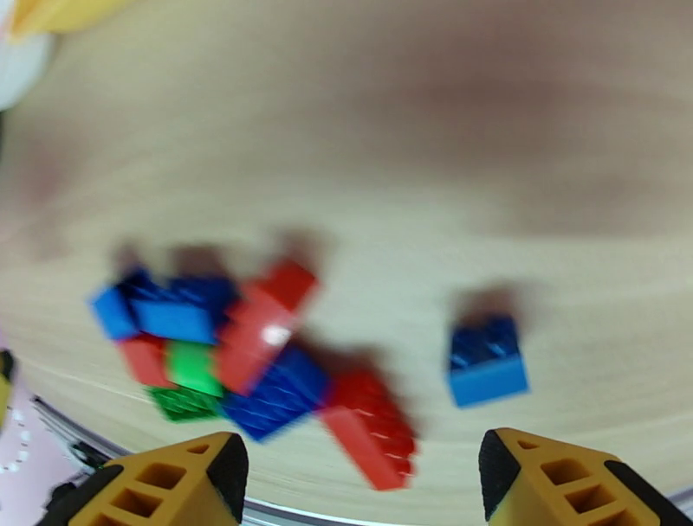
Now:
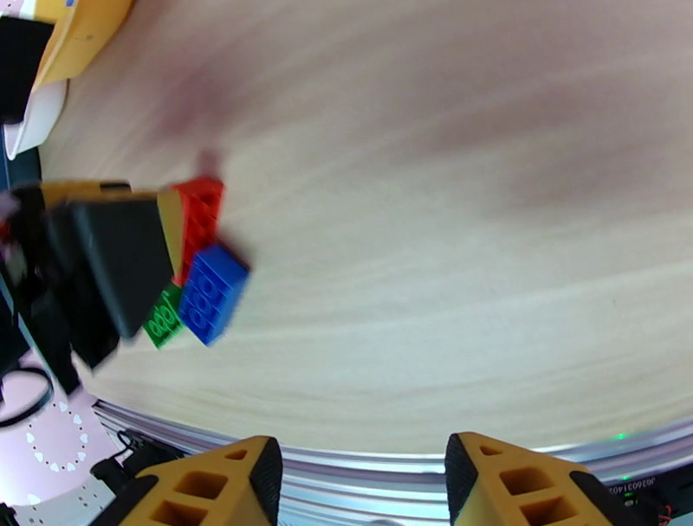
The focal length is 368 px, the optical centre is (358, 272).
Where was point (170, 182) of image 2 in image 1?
[218, 243]
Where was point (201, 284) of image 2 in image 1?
[268, 393]
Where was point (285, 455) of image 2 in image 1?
[298, 514]
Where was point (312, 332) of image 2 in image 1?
hidden
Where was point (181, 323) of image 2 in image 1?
[219, 415]
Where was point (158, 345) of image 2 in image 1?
[175, 420]
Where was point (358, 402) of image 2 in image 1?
[413, 492]
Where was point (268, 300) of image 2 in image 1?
hidden
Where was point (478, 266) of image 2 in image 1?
[574, 410]
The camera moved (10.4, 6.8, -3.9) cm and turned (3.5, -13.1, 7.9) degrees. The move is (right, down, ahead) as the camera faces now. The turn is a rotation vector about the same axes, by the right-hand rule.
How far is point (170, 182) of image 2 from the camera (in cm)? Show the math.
Same point in image 1: (218, 243)
Lens distortion: too large to triangulate
Depth by eye ≈ 22.7 cm
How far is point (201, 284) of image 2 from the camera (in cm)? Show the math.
Same point in image 1: (268, 393)
Lens distortion: too large to triangulate
Depth by eye ≈ 21.4 cm
